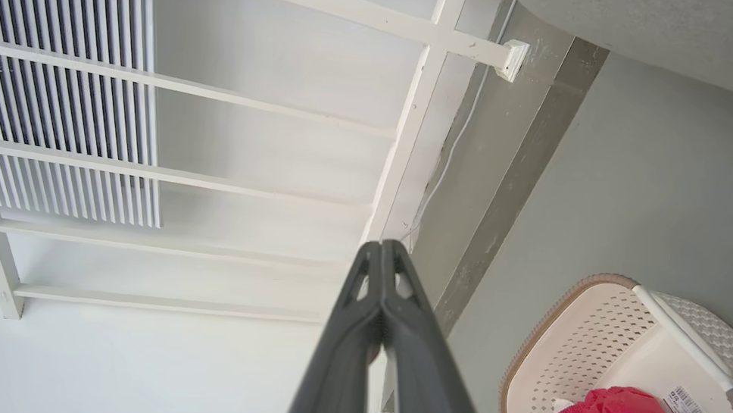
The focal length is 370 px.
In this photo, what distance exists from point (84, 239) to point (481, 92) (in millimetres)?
993

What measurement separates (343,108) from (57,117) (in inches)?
24.80

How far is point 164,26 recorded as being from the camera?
86.8 cm

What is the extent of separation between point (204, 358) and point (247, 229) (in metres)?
0.383

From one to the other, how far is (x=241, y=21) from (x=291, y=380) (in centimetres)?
96.2

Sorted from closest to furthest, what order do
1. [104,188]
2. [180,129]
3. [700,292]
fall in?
1. [700,292]
2. [104,188]
3. [180,129]

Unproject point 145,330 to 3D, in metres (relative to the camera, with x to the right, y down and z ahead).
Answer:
(-0.593, 0.332, 0.980)

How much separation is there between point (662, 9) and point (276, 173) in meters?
0.979

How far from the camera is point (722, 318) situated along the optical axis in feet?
1.271

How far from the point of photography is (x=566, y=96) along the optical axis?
0.646 meters

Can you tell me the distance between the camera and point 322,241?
3.976 ft

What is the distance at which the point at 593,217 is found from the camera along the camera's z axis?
588 mm

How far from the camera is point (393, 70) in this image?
98.6 centimetres

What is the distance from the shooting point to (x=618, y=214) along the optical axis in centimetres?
54.3

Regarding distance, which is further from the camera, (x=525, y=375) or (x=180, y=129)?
(x=180, y=129)

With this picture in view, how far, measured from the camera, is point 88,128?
2.519ft

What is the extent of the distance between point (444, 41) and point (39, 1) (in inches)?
28.97

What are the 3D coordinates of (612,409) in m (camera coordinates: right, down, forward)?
(0.285, 0.235, 0.412)

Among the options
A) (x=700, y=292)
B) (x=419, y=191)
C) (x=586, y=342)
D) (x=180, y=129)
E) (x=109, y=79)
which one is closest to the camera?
(x=700, y=292)

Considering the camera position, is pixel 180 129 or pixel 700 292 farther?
pixel 180 129

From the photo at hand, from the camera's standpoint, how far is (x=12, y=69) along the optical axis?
685 mm

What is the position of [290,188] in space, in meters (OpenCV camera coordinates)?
(-0.226, -0.053, 1.114)

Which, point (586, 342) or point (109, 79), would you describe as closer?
point (586, 342)
